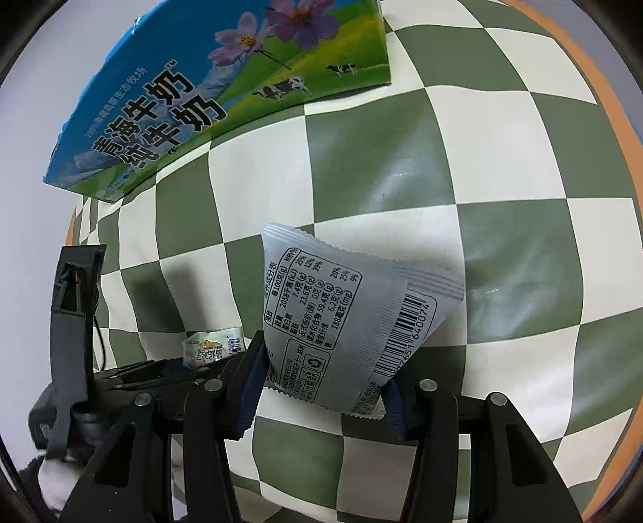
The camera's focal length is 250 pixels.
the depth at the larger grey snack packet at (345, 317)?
8.6 cm
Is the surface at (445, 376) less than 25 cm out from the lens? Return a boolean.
true
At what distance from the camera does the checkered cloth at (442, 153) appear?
11.1 cm
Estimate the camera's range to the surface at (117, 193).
21.6 cm
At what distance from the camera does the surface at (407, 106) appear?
11.5 cm
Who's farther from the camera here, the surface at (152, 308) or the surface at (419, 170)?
the surface at (152, 308)
